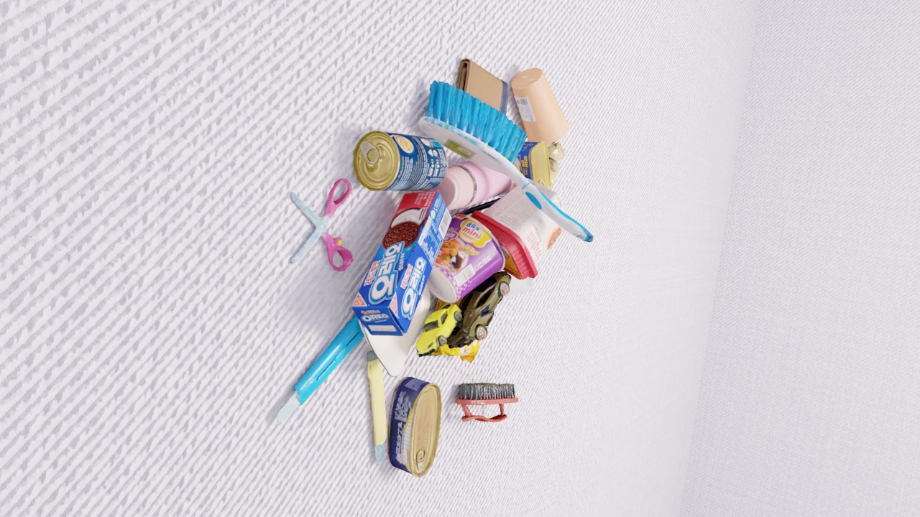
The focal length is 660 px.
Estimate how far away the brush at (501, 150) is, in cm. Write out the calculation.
Edges: (420, 120), (592, 239)
Real span across the line of sight ≈ 30.5 cm
Span in the image = √((592 − 420)² + (239 − 120)²) = 209 px
Distance from the camera = focal length × real span / span in the image = 660 × 30.5 / 209 = 96.3 cm
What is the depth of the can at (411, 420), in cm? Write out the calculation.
Edges: (420, 379), (410, 473)
Real span across the line of sight ≈ 14.4 cm
Span in the image = √((420 − 410)² + (473 − 379)²) = 95 px
Distance from the camera = focal length × real span / span in the image = 660 × 14.4 / 95 = 100.0 cm
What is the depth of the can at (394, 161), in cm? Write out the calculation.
Edges: (352, 161), (447, 163)
Real span across the line of sight ≈ 12.5 cm
Span in the image = √((447 − 352)² + (163 − 161)²) = 95 px
Distance from the camera = focal length × real span / span in the image = 660 × 12.5 / 95 = 86.8 cm
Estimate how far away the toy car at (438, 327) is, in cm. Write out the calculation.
Edges: (453, 303), (421, 356)
Real span across the line of sight ≈ 8.9 cm
Span in the image = √((453 − 421)² + (356 − 303)²) = 62 px
Distance from the camera = focal length × real span / span in the image = 660 × 8.9 / 62 = 94.7 cm
